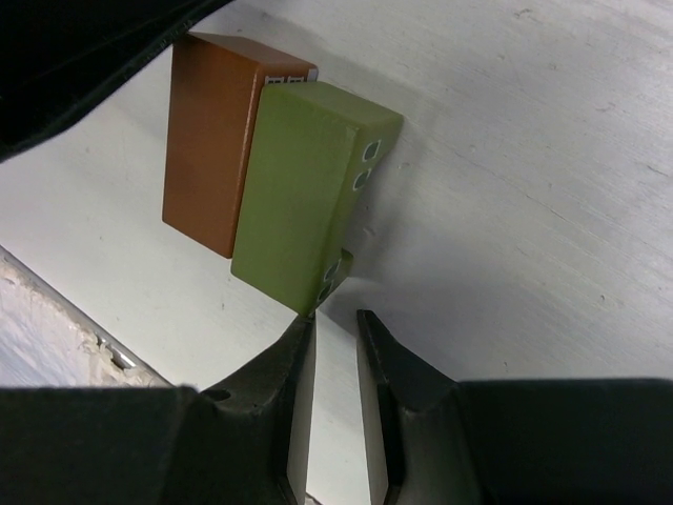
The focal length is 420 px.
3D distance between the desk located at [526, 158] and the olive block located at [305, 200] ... 0.060 m.
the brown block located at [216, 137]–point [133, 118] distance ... 0.077 m.
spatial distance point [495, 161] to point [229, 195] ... 0.076 m.
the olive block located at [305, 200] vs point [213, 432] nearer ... Point [213, 432].
